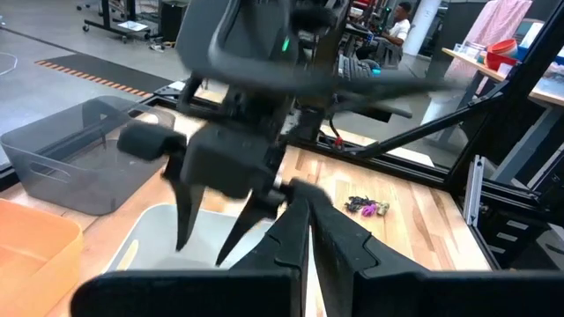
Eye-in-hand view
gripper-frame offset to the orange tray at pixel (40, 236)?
0.268 meters left, then 0.121 meters down, then 0.155 meters forward
